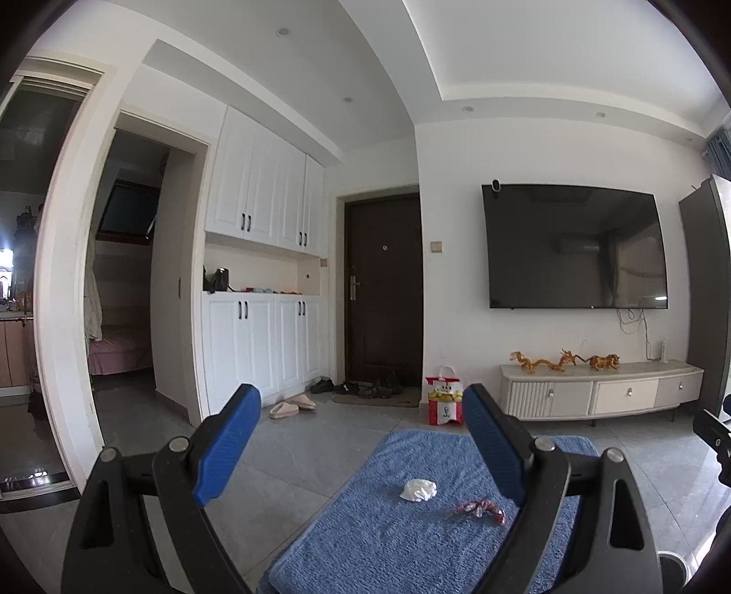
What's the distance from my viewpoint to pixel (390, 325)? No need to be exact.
2.8 m
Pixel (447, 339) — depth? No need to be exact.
2.0 m
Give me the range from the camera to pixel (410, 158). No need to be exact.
2.5 m
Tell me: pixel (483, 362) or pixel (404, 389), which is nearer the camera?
Pixel (483, 362)
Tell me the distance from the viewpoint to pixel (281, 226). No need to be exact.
2.3 m
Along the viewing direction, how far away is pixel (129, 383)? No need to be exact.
2.2 m
